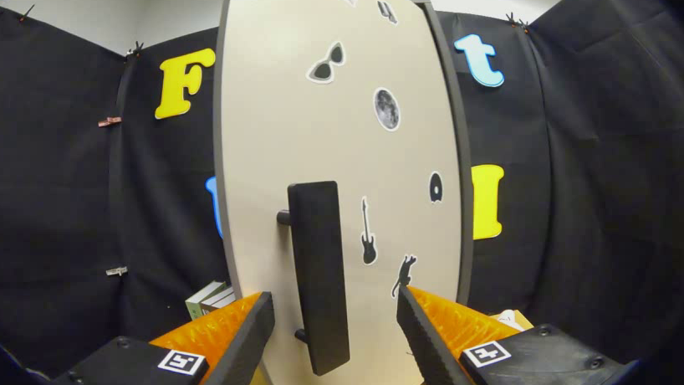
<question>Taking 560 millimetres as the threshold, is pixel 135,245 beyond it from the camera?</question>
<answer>yep</answer>
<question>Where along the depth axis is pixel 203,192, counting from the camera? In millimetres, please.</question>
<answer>937 millimetres</answer>
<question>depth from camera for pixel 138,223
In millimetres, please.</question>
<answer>902 millimetres</answer>
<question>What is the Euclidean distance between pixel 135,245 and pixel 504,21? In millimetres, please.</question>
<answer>2027 millimetres</answer>
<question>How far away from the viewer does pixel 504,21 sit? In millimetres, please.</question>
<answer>876 millimetres</answer>
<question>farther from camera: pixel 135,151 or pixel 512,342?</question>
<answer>pixel 135,151</answer>
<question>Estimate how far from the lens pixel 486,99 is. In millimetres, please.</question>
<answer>942 millimetres</answer>
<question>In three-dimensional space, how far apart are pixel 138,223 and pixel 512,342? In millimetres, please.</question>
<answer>1227 millimetres</answer>
